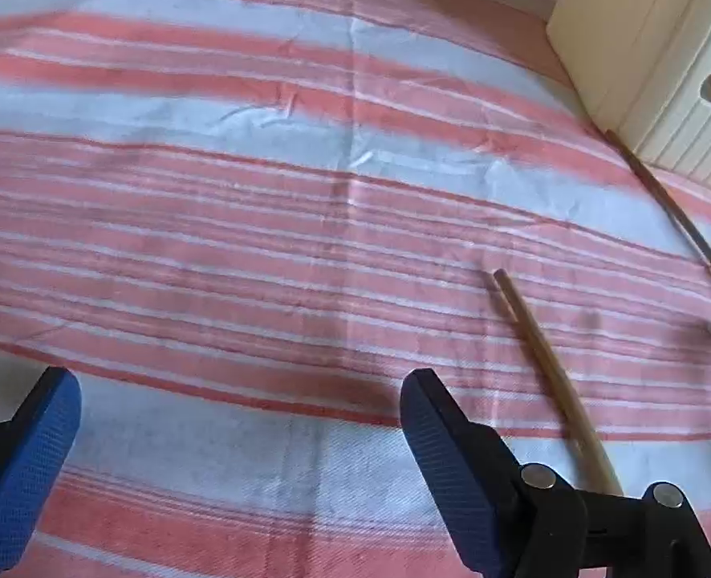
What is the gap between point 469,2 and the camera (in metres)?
0.266

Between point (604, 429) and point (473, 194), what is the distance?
9.3 cm

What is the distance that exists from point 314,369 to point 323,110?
0.337ft

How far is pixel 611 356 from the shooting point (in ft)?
0.509

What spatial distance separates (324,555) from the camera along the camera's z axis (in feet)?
0.346

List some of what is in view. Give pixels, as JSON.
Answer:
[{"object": "white ribbed box", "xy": [700, 68]}]

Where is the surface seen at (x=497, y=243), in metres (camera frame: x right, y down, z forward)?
(0.050, -0.015, 0.166)

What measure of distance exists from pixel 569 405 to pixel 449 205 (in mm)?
78

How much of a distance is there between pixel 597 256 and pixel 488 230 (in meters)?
0.050

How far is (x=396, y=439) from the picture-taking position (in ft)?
0.409

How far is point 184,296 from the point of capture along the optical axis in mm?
130

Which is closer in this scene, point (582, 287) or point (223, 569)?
point (223, 569)

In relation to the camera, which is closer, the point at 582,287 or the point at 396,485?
the point at 396,485

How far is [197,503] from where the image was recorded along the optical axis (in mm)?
104

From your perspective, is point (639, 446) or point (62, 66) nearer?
point (639, 446)

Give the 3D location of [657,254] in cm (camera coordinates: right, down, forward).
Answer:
(13.4, -1.1, 18.8)

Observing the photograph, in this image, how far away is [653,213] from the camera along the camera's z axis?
202 millimetres

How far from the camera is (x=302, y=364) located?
0.129 metres
